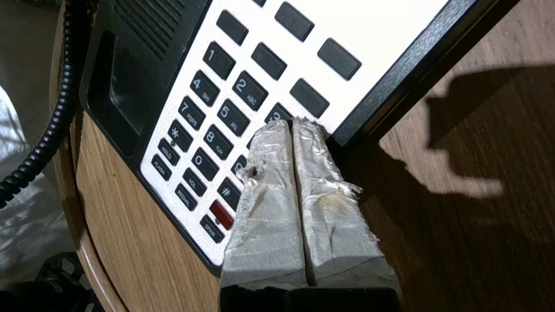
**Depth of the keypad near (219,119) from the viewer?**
0.149 m.

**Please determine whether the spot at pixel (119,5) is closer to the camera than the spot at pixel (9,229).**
Yes.

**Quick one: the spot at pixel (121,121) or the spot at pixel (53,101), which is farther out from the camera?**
The spot at pixel (53,101).

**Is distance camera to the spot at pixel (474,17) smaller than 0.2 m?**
Yes.

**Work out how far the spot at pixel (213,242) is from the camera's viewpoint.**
0.171 m.

